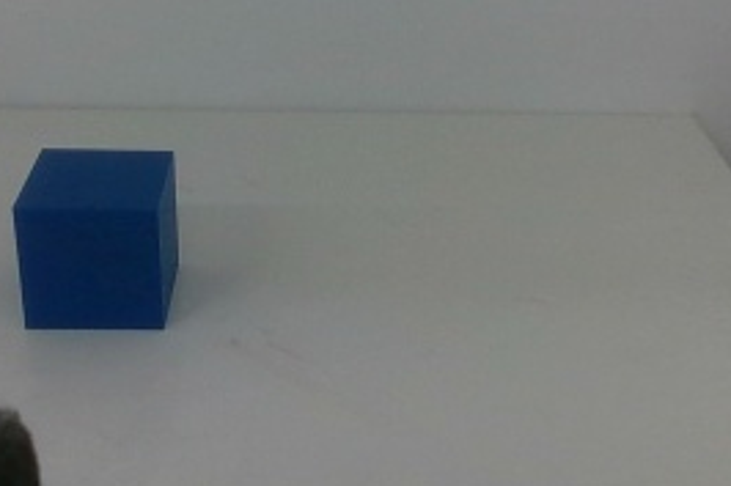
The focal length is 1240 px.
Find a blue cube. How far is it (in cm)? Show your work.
Position in the image: (97, 232)
Edge pixels: (96, 152), (96, 325)
Size in pixels = 325 - 152 = 173 px
True size ≈ 6.6 cm
Distance from the camera = focal length · true size / size in pixels = 1240 · 6.6 / 173 = 47.3 cm
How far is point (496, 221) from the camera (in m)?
0.560
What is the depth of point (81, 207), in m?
0.440
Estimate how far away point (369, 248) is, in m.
0.533
